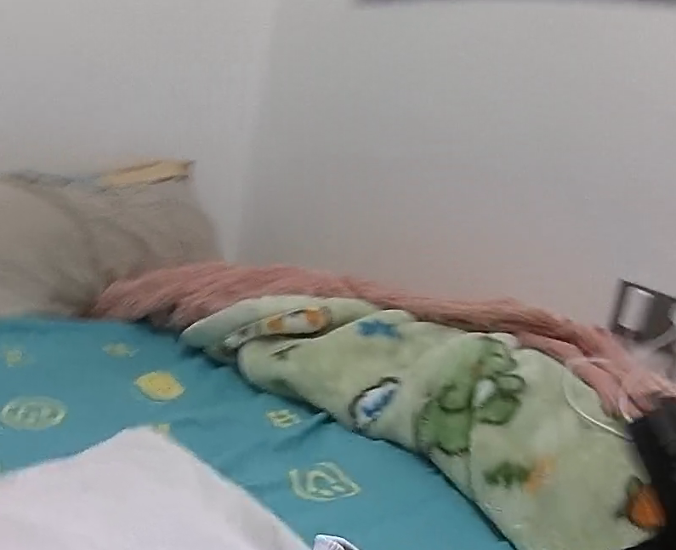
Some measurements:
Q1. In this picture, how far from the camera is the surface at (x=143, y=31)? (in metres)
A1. 1.28 metres

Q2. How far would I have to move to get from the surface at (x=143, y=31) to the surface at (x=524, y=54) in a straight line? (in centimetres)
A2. 79 centimetres

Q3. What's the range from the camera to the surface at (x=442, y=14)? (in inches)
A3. 46 inches

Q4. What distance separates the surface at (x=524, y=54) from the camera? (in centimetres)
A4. 106 centimetres

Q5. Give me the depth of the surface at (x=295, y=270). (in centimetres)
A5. 104 centimetres

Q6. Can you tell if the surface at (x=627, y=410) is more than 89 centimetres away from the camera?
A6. nope

